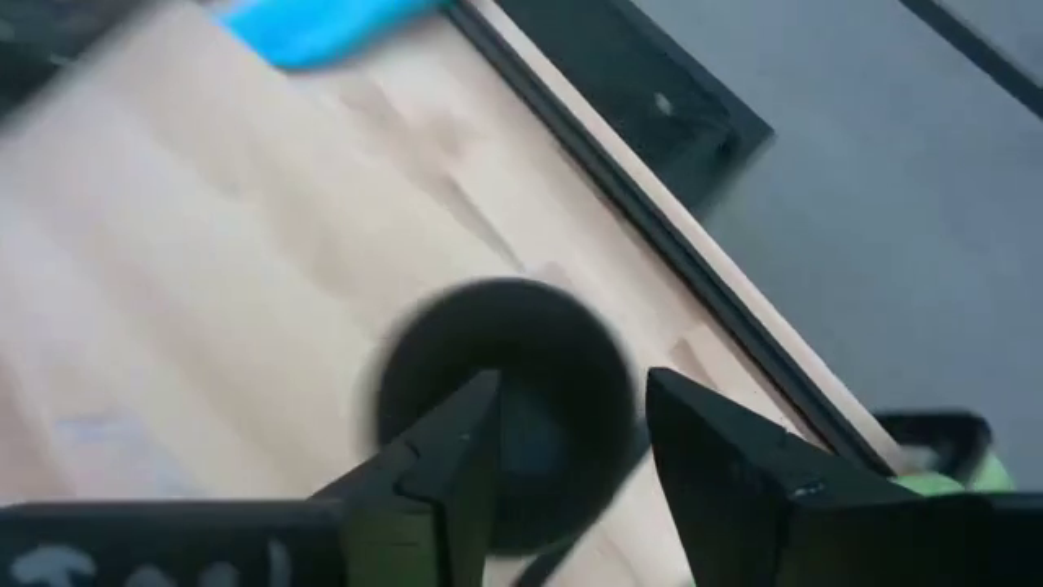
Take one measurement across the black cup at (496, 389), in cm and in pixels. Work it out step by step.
Physical span: about 7.3 cm
Edge pixels: (417, 313), (611, 498)
Span in pixels = sqrt((611 - 417)^2 + (498 - 313)^2) = 268 px
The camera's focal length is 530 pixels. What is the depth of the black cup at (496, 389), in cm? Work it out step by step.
Depth = focal length * physical span / span in pixels = 530 * 7.3 / 268 = 14.4 cm
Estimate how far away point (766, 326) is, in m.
0.409
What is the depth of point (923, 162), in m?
1.309
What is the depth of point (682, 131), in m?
0.749
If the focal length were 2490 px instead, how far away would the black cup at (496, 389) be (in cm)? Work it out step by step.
Depth = focal length * physical span / span in pixels = 2490 * 7.3 / 268 = 67.8 cm
